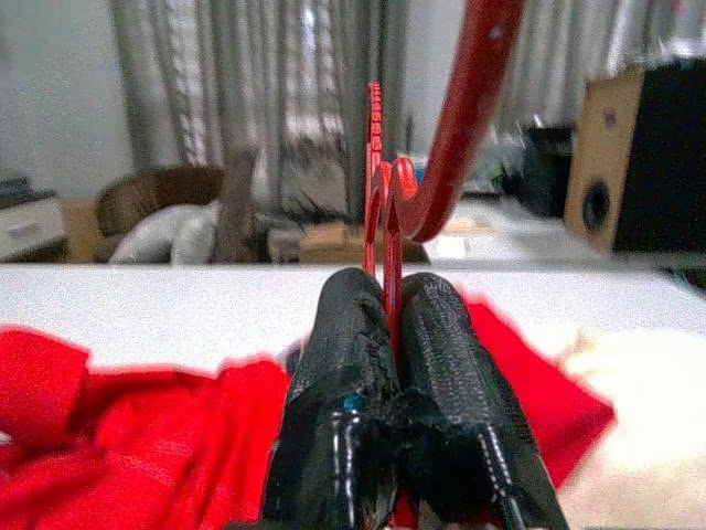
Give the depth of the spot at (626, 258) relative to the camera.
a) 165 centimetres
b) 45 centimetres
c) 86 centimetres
c
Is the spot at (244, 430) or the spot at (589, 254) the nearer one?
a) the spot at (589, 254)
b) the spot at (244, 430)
b
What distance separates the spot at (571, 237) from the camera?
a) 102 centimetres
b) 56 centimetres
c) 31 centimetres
a
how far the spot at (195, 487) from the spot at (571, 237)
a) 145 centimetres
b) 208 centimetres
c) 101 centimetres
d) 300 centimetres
c
